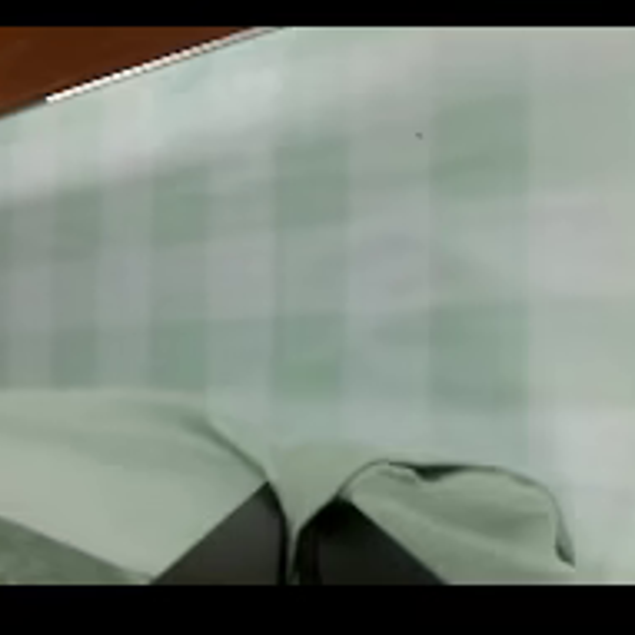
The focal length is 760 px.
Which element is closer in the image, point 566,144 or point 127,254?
point 566,144

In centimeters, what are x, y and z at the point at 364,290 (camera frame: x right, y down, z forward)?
(2.1, -1.2, 34.7)

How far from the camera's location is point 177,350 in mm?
402

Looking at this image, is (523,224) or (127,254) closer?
(523,224)

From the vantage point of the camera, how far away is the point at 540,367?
30.2 cm

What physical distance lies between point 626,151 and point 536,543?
0.498ft

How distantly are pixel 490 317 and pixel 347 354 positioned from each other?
0.224 ft

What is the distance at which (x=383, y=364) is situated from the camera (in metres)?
0.338

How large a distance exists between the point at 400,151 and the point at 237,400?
0.470ft

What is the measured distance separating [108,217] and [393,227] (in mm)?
184

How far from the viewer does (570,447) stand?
0.293 meters

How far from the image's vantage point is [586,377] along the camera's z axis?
0.293 meters

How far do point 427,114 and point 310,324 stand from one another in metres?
0.107

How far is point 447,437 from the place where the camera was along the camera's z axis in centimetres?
31.9

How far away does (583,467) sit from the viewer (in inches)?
11.39

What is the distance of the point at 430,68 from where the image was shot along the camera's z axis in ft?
1.107

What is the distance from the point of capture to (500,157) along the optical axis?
0.318m

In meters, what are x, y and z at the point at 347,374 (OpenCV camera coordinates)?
(0.014, 0.026, 0.348)

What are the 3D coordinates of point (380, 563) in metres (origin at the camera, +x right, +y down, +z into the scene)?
(0.011, 0.045, 0.137)

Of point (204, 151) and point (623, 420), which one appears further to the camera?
point (204, 151)

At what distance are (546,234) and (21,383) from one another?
330 millimetres
